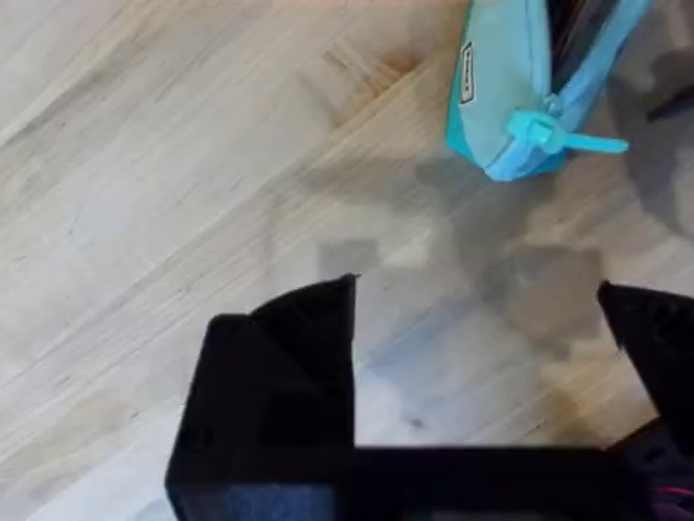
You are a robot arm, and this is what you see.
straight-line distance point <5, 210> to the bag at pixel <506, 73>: 36.4 cm.
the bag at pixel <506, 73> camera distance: 27.4 cm.
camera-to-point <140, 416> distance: 39.6 cm.
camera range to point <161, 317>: 38.8 cm.
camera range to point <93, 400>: 39.9 cm.
